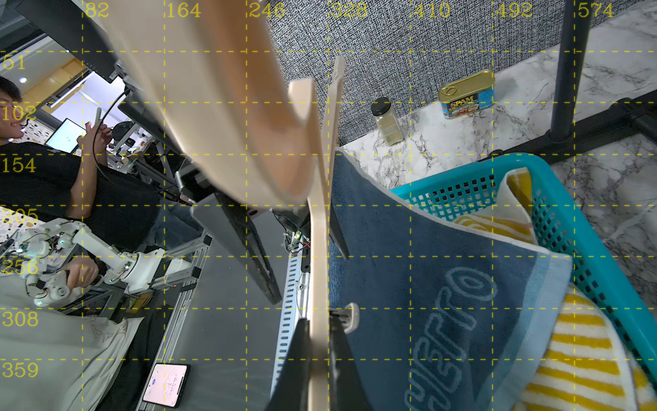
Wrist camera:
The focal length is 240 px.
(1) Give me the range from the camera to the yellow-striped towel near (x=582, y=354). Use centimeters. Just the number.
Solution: 21.7
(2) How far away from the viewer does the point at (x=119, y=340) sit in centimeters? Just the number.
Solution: 85.6
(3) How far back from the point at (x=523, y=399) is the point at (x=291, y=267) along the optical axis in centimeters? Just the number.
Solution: 32.6
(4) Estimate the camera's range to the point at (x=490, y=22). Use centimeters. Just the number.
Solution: 52.5
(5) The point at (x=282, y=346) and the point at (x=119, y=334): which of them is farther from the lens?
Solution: point at (x=119, y=334)
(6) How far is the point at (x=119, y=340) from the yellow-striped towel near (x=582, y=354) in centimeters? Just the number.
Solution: 123.5
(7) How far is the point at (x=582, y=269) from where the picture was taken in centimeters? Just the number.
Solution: 25.1
